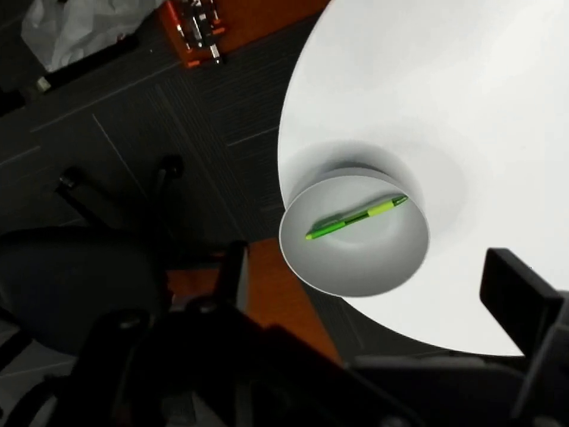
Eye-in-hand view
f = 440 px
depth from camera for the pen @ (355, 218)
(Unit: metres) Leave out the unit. 0.530
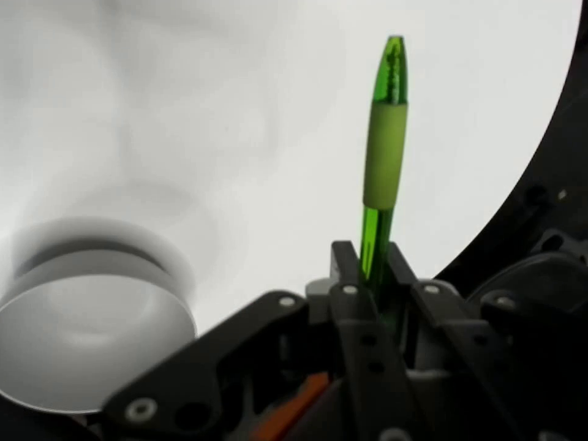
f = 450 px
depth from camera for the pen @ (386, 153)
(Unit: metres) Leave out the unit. 0.126
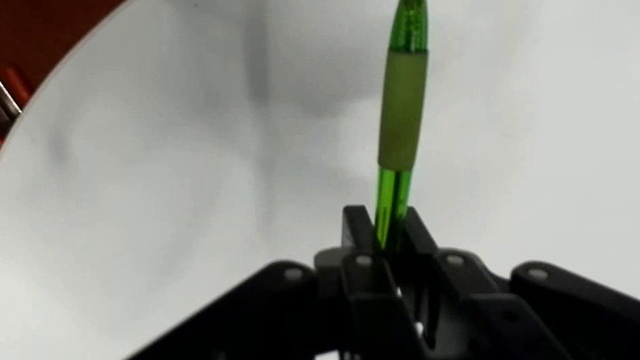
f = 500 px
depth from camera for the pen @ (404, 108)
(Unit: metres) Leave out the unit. 0.127
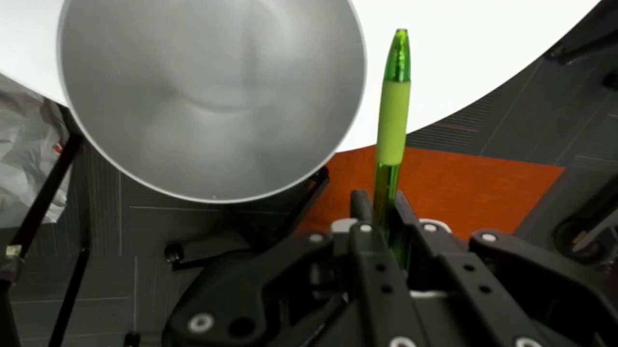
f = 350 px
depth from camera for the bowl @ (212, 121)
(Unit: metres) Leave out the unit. 0.263
